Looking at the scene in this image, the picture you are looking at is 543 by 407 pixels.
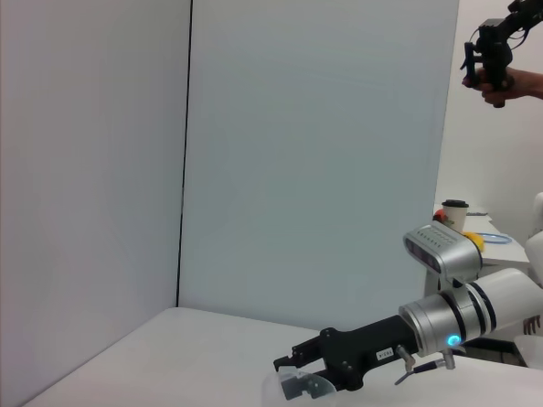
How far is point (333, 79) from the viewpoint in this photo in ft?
2.749

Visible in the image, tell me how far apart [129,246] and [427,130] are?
457mm

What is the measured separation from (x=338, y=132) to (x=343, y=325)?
30.3 cm

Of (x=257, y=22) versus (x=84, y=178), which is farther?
(x=257, y=22)

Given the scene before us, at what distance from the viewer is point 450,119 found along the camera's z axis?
2.618 meters

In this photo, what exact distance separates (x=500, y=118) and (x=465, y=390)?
6.907 feet

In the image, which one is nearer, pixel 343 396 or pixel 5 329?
pixel 5 329

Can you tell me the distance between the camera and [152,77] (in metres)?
0.801

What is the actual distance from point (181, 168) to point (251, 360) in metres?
0.341

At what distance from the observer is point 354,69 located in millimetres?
827

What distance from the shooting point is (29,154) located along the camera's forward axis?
0.579m

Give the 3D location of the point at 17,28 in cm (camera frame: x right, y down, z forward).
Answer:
(-24.8, -17.1, 54.5)

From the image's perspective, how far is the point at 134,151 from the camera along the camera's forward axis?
0.777m

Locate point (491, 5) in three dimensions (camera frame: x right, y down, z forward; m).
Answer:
(1.020, -0.919, 2.634)

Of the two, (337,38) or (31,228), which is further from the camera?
(337,38)

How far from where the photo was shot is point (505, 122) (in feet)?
8.398

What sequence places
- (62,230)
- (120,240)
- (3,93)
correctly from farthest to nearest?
(120,240), (62,230), (3,93)

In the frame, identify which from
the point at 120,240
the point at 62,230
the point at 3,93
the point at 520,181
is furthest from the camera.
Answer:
the point at 520,181

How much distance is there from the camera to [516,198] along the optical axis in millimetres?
2596

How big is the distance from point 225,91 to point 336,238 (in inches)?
11.59

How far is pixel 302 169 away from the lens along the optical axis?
0.871 metres

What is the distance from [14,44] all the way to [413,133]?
1.745 feet

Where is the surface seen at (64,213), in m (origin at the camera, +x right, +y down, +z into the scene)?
(-0.239, 0.012, 0.643)
